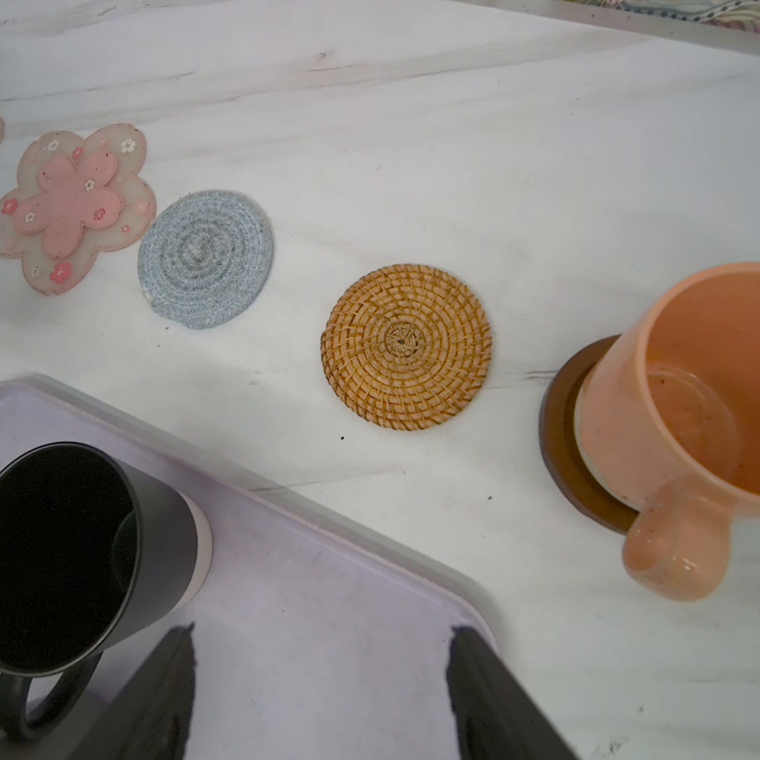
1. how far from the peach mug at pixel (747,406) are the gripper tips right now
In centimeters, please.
Looks like 26.0cm.
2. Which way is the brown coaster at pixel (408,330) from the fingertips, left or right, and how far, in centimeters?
I'd say 5.5cm right.
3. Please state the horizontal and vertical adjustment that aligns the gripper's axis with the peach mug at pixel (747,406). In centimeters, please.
It's 21.2cm right and 2.4cm down.
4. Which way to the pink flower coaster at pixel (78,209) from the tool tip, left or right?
Looks like left.
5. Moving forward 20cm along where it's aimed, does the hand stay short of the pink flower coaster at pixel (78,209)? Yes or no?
Yes
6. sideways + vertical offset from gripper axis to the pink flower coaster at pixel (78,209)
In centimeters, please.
Move 20.3cm left and 3.9cm up.
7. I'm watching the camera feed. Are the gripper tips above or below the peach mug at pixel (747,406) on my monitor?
In the image, the gripper tips are below the peach mug at pixel (747,406).
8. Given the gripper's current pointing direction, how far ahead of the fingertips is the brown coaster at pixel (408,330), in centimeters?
23.2cm forward.
